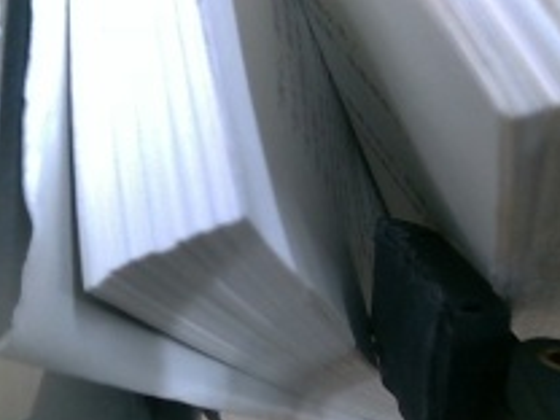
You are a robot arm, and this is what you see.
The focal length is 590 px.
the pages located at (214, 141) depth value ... 6 cm.
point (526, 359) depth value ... 7 cm.
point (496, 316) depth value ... 7 cm.
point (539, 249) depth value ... 7 cm.
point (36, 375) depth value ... 19 cm.
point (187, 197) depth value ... 6 cm.
